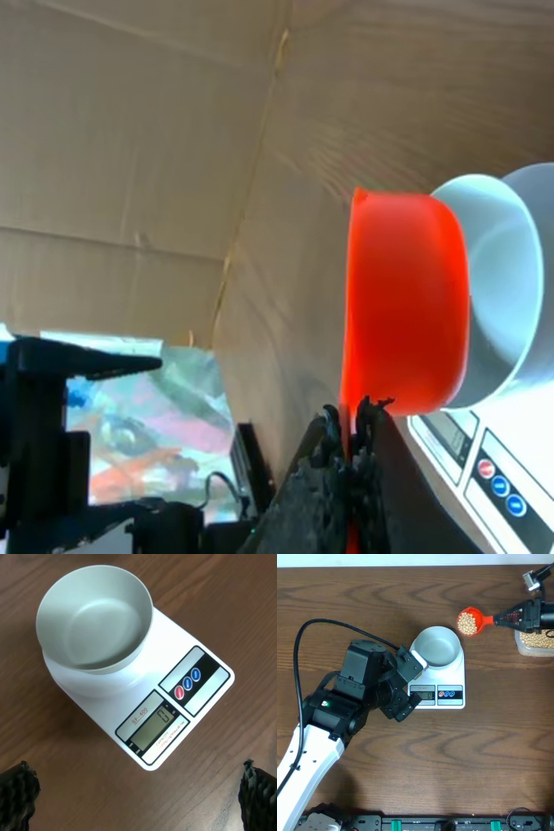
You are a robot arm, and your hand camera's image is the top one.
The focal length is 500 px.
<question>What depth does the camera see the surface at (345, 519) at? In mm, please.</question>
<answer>The depth is 64 millimeters.</answer>
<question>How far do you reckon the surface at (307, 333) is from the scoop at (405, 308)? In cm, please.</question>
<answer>It comes to 52.2 centimeters.</answer>
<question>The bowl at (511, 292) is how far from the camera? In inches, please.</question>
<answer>Approximately 10.3 inches.</answer>
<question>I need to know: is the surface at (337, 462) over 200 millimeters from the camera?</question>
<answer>no</answer>
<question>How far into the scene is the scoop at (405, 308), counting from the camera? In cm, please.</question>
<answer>11.1 centimeters or so.</answer>
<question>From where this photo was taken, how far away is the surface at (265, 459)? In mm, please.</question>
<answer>That's 704 millimeters.</answer>
